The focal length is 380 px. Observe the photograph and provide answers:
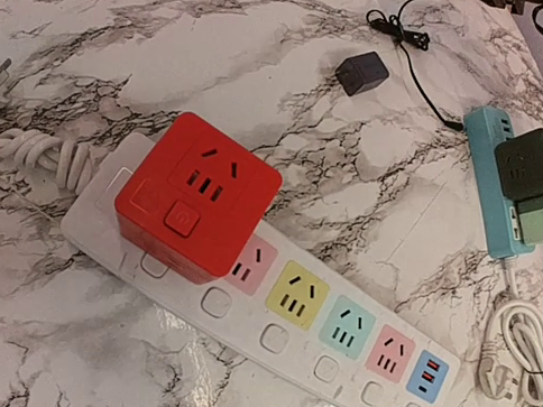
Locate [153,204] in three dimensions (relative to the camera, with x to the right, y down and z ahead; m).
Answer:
(-0.051, 0.000, 0.158)

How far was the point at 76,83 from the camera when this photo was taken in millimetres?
247

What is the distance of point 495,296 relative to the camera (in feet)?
1.078

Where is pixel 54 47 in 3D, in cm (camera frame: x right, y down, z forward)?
(-16.9, -12.3, 24.7)

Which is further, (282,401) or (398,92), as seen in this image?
(398,92)

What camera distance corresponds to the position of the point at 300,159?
29.0 centimetres

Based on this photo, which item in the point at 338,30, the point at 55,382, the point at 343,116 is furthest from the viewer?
the point at 338,30

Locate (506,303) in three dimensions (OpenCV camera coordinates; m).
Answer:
(0.232, 0.096, 0.315)

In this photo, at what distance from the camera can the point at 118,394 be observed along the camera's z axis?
0.679 ft

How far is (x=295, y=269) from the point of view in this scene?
0.769 feet

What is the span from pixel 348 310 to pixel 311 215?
7.7 cm

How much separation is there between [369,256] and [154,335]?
6.75 inches

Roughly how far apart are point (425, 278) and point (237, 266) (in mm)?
175

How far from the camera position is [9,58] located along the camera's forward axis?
21.1 centimetres

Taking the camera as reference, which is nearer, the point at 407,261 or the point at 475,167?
the point at 407,261

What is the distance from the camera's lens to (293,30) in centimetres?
32.1

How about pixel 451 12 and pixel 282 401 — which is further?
pixel 451 12

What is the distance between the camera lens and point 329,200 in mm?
289

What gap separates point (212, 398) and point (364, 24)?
0.366m

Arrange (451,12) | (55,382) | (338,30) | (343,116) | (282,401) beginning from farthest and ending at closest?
(451,12)
(338,30)
(343,116)
(282,401)
(55,382)

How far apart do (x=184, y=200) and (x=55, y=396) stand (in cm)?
16.1

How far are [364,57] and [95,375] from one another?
0.316 metres

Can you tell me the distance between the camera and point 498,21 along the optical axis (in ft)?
1.548
